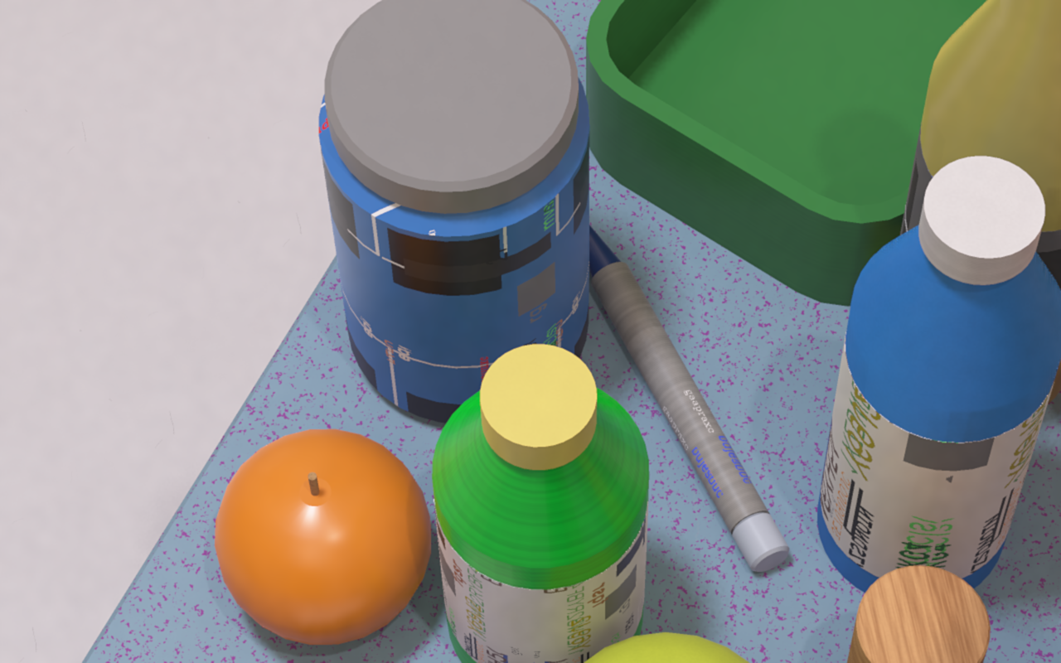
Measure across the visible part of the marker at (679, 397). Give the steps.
Actual size ≈ 1.3 cm
Opposite edges: (661, 408), (697, 387)
Apparent size = √((697 - 661)² + (408 - 387)²) = 42 px
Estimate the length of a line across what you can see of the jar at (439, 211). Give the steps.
Actual size ≈ 7.4 cm
Opposite edges: (330, 211), (588, 211)
Apparent size = 588 - 330 = 258 px
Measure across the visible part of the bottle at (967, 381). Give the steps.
Actual size ≈ 5.6 cm
Opposite edges: (842, 360), (1049, 395)
Apparent size = √((1049 - 842)² + (395 - 360)²) = 210 px
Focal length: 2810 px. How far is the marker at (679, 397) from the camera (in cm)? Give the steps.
Distance = focal length · actual size / apparent size = 2810 · 1.3 / 42 = 87.0 cm
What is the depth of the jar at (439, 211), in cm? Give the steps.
Distance = focal length · actual size / apparent size = 2810 · 7.4 / 258 = 80.6 cm
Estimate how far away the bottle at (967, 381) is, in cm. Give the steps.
Distance = focal length · actual size / apparent size = 2810 · 5.6 / 210 = 74.9 cm
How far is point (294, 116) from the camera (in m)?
1.726
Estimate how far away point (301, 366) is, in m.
0.886
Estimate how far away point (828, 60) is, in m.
0.937
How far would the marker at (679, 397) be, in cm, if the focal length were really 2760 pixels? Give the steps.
Distance = focal length · actual size / apparent size = 2760 · 1.3 / 42 = 85.4 cm
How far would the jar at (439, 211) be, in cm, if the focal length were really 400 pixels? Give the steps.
Distance = focal length · actual size / apparent size = 400 · 7.4 / 258 = 11.5 cm
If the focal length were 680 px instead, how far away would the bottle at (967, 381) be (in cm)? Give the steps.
Distance = focal length · actual size / apparent size = 680 · 5.6 / 210 = 18.1 cm
